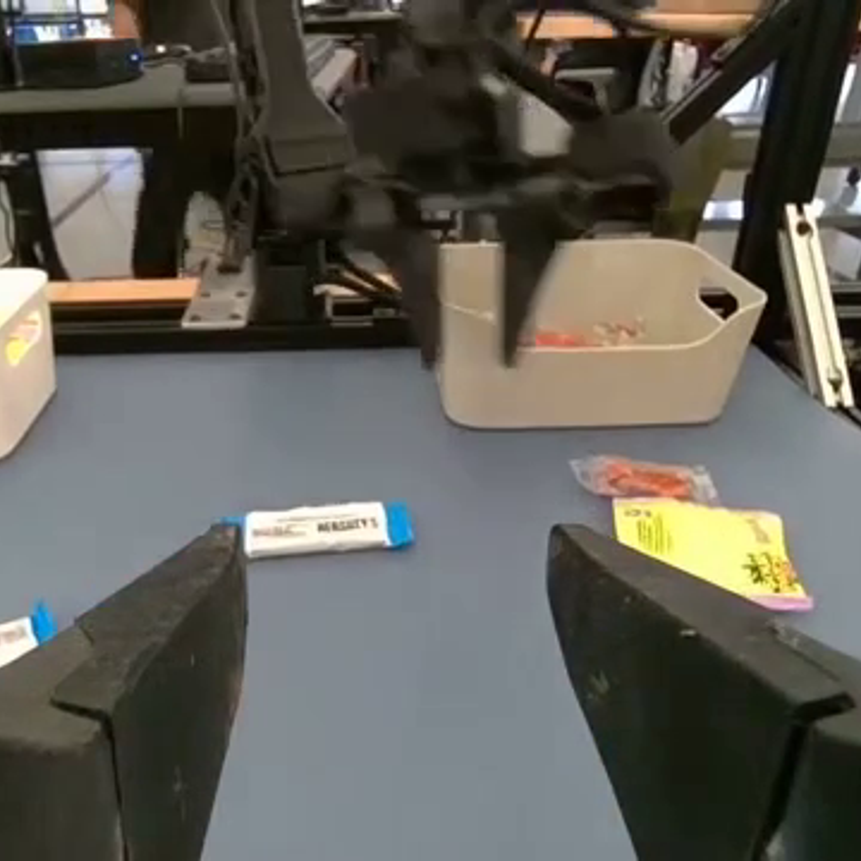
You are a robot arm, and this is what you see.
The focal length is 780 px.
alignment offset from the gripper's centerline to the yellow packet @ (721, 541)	right by 17.2 cm, down by 11.4 cm
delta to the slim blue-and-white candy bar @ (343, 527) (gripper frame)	left by 0.5 cm, down by 11.9 cm, forward by 25.4 cm
